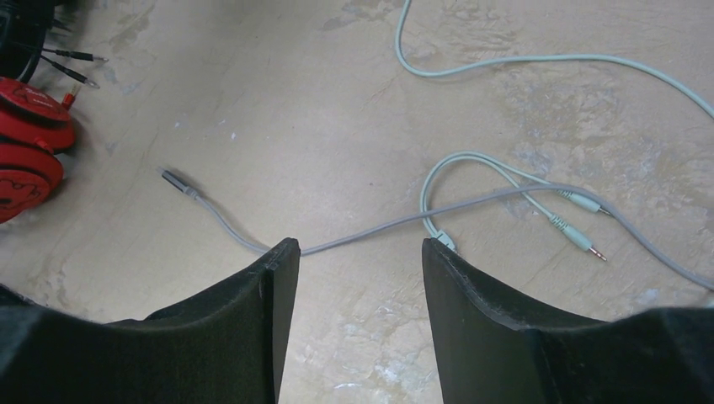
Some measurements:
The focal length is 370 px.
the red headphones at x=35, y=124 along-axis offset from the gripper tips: 8.2 in.
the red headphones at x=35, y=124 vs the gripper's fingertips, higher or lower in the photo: Higher.
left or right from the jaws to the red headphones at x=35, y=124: Left.
